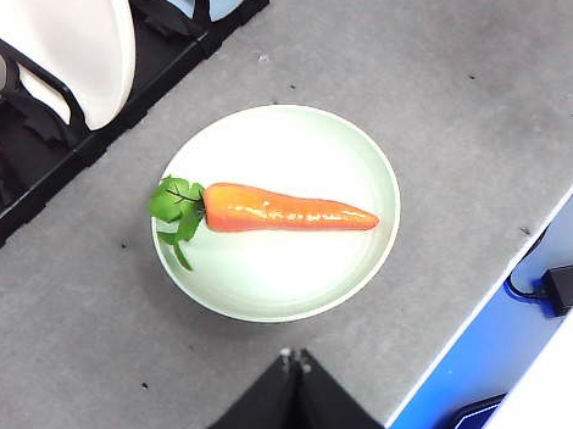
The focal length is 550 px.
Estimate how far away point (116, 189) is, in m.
0.495
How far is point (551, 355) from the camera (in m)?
0.397
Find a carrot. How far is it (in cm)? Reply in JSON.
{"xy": [235, 207], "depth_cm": 44.1}
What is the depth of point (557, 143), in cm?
48.1
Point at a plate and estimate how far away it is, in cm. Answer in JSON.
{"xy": [268, 274], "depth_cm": 44.5}
